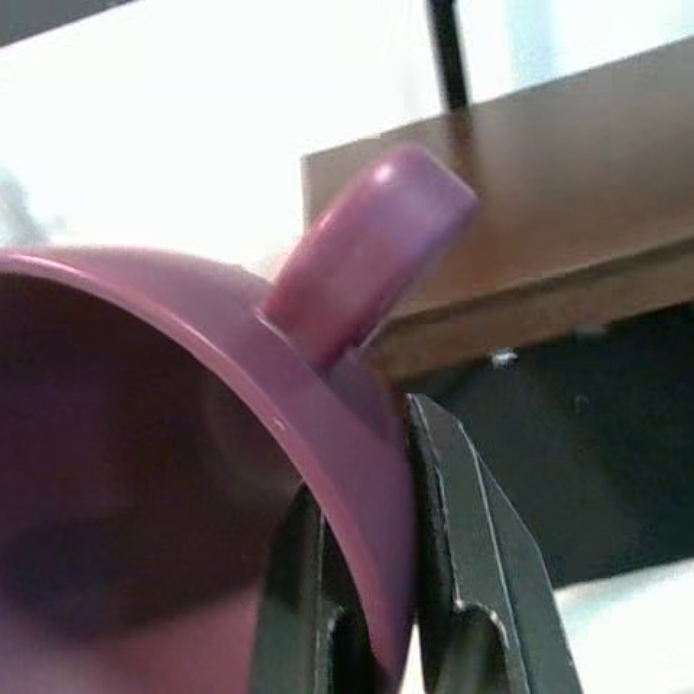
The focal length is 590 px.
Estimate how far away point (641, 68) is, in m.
0.801
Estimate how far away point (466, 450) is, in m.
0.077
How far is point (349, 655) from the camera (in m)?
0.062
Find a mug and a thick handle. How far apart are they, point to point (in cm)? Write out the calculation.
Mug: at (104, 422), depth ≈ 10.9 cm
Thick handle: at (360, 253), depth ≈ 6.2 cm
Offset across the image ≈ 5.2 cm
Depth offset = 10.9 − 6.2 = 4.7 cm
Distance = √(offset across the image² + depth offset²) = √(5.2² + 4.7²) = 7.0 cm
